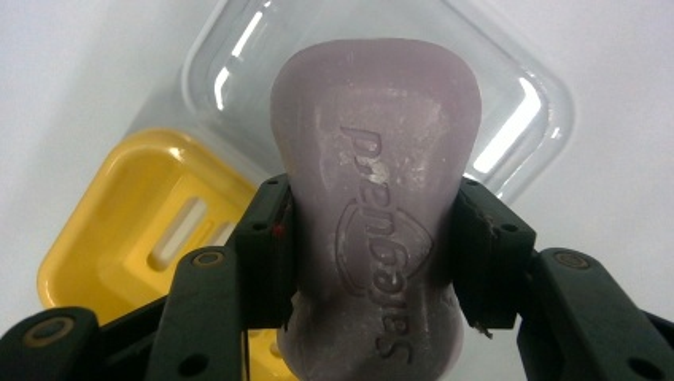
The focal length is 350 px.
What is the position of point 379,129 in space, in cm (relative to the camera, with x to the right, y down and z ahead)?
(0.8, -1.2, 6.9)

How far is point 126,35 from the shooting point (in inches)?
5.61

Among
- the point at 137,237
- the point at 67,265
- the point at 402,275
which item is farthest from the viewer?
the point at 137,237

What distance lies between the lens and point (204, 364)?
0.158ft

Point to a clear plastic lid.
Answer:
(511, 103)

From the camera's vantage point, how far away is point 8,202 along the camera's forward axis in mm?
164

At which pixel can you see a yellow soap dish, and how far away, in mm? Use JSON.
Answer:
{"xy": [135, 238], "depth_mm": 154}

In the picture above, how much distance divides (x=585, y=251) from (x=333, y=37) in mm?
147

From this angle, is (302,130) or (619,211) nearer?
(302,130)

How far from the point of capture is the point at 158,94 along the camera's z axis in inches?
5.82

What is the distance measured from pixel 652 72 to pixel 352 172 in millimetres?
145

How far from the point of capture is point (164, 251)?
157mm

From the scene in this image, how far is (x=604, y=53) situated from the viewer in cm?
13.5

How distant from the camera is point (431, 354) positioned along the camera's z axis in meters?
0.072

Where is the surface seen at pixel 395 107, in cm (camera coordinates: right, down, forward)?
(1.1, -1.7, 6.9)

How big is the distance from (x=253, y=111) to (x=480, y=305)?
0.380 feet

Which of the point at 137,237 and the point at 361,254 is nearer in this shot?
the point at 361,254

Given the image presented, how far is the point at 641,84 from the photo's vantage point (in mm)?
137
